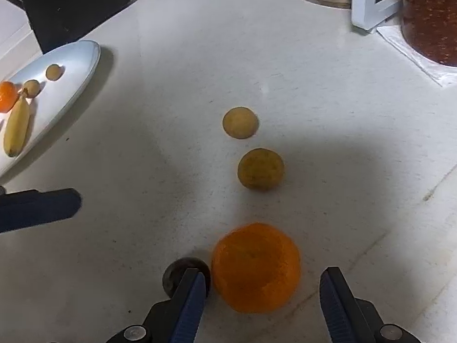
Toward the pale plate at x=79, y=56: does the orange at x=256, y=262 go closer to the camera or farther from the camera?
farther
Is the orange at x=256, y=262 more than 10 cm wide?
no
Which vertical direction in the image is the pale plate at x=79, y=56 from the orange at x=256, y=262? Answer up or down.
up
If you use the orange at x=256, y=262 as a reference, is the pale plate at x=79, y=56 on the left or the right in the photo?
left
